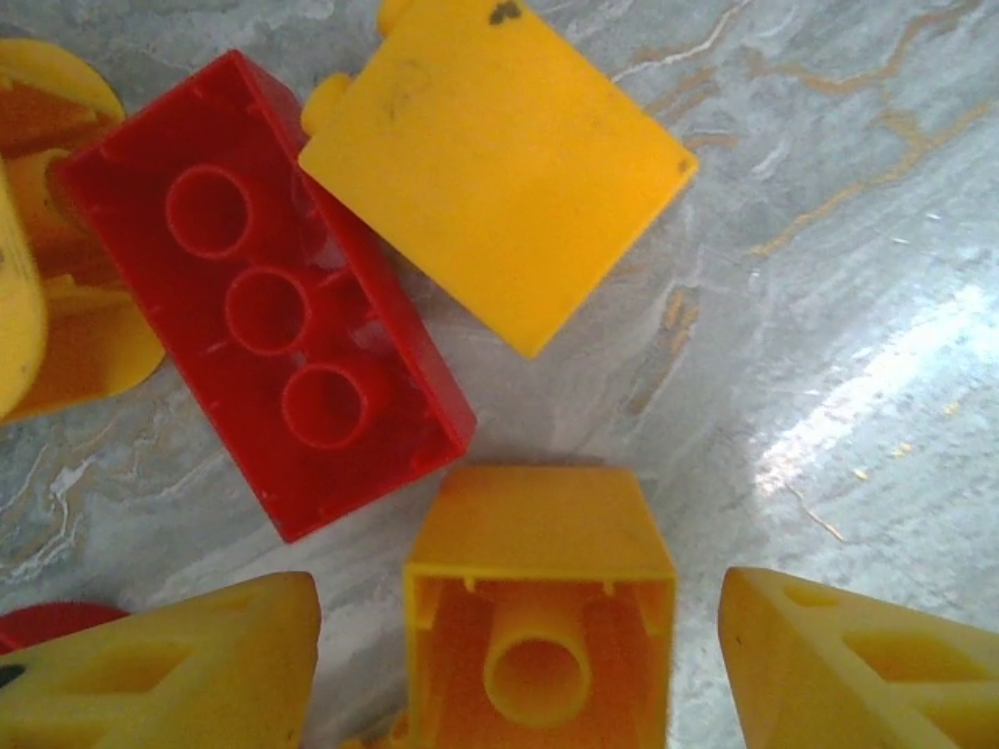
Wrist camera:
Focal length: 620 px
To crop the red oblong plastic brick seen at [273, 344] out of this picture while leaving the small orange-yellow plastic brick seen at [539, 601] in, which edge, right or left, should the crop come from?
A: left B: right
A: left
If a robot asked for the leftmost of the small orange-yellow plastic brick seen at [539, 601] and the red oblong plastic brick seen at [273, 344] picked the small orange-yellow plastic brick seen at [539, 601], did it make a mistake?
A: yes B: no
A: yes
